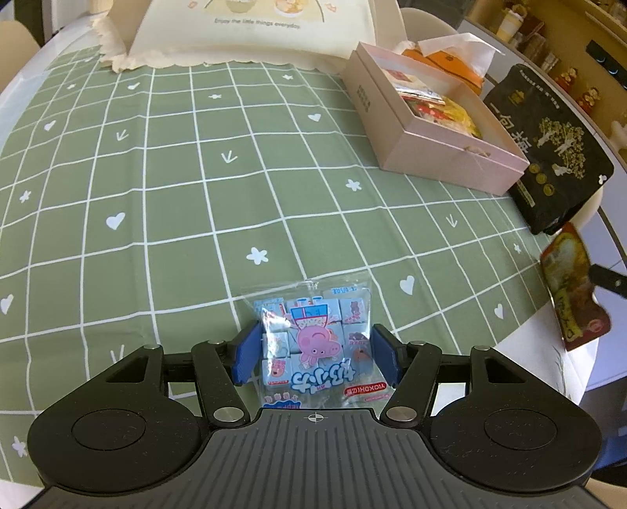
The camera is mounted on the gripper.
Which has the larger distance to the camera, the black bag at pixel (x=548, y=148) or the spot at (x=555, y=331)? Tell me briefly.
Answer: I'd go with the black bag at pixel (x=548, y=148).
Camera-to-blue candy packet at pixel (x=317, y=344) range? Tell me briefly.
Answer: Its depth is about 0.140 m.
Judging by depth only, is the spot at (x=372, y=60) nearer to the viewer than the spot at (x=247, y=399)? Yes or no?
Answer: No.
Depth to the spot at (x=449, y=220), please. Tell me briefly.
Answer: Close to 0.266 m.
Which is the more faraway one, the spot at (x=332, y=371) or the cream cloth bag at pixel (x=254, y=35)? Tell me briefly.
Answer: The cream cloth bag at pixel (x=254, y=35) is further away.
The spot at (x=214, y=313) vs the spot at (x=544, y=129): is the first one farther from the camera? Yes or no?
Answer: No.
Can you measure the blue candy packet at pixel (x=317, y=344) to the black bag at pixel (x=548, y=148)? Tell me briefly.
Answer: About 0.399 m apart.
